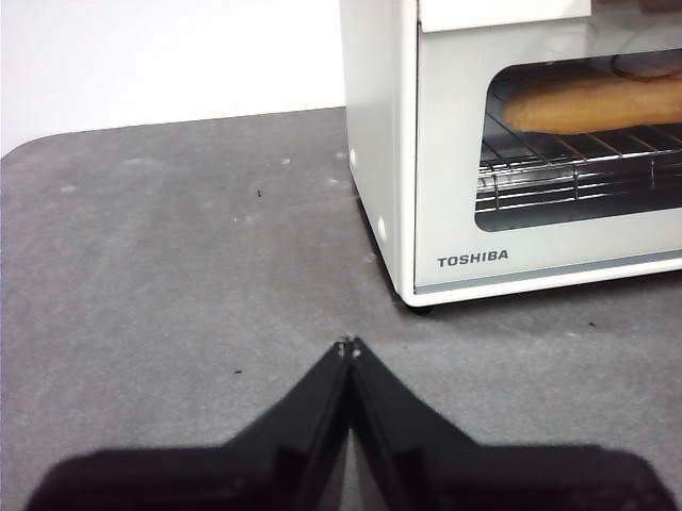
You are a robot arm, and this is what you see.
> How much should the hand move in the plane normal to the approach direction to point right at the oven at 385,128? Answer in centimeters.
right: 1.8, up: 4.5
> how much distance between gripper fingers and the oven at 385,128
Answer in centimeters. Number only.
16.7
